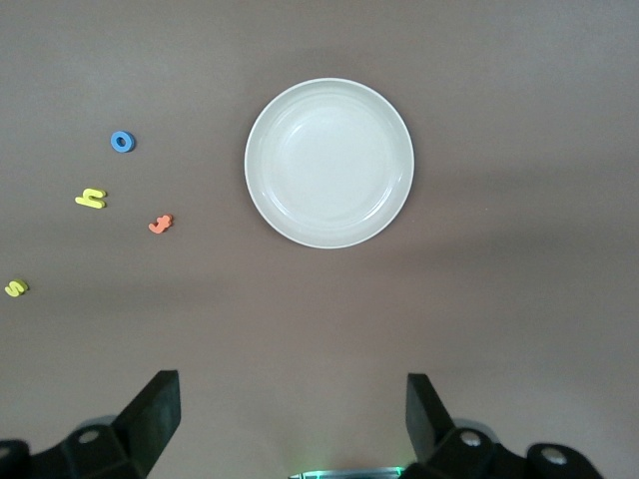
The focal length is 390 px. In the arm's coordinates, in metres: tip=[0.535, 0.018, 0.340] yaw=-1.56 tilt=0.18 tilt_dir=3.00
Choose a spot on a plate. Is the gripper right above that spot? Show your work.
Plate: pixel (329, 159)
Going straight down, the gripper lands at: (317, 210)
Error right in the image ~ 0.015 m
Error up in the image ~ 0.064 m
Image right, in the arm's axes = (cos(yaw), sin(yaw)) = (cos(-1.56), sin(-1.56)) = (0.011, -1.000)
Image up, in the arm's axes = (-sin(yaw), cos(yaw)) = (1.000, 0.011)
Move = error right * image right + error up * image up = 0.015 * (0.011, -1.000) + 0.064 * (1.000, 0.011) = (0.064, -0.014) m
Goal = tip + move = (0.535, 0.018) + (0.064, -0.014) = (0.599, 0.004) m
Distance to move = sqrt(0.064**2 + (-0.014)**2) = 0.066 m
Lined up (within 0.02 m)? 0.066 >= 0.02, so no
